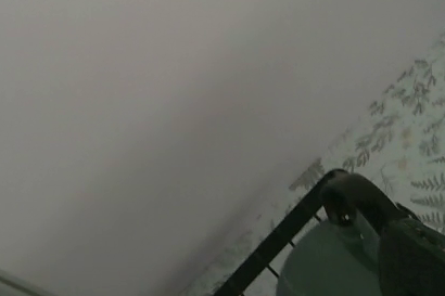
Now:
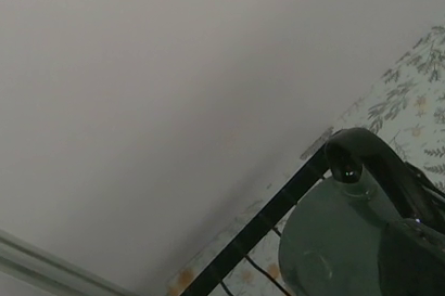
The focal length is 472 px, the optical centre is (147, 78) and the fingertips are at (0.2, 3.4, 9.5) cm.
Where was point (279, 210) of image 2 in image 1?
[273, 249]
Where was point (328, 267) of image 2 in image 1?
out of view
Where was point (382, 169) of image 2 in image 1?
[375, 211]
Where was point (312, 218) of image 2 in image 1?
[309, 261]
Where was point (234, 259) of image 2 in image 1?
out of view
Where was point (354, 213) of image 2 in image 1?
[350, 257]
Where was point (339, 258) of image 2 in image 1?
out of view
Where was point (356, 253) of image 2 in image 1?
out of view
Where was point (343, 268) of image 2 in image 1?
out of view
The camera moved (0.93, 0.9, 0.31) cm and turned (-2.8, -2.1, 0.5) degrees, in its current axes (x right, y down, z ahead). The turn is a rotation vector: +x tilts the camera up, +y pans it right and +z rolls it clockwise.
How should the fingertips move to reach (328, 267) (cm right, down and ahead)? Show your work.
In image 1: out of view, so can't triangulate
Estimated depth: about 22.1 cm
Right of the camera = (x - centre x) * depth / focal length = (328 - 147) * 22.1 / 472 = 8.5 cm
Down from the camera = (y - centre y) * depth / focal length = (267 - 78) * 22.1 / 472 = 8.8 cm
From the fingertips = (right, down, depth) - fingertips = (8.5, 8.8, 22.1) - (0.2, 3.4, 9.5) = (8.3, 5.4, 12.6) cm
Between the fingers? no
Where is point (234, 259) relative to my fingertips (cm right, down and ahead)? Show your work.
In image 1: out of view, so can't triangulate
Estimated depth: about 31.4 cm
Right of the camera = (x - centre x) * depth / focal length = (234 - 147) * 31.4 / 472 = 5.8 cm
Down from the camera = (y - centre y) * depth / focal length = (259 - 78) * 31.4 / 472 = 12.0 cm
From the fingertips = (right, down, depth) - fingertips = (5.8, 12.0, 31.4) - (0.2, 3.4, 9.5) = (5.6, 8.6, 21.9) cm
Between the fingers? no
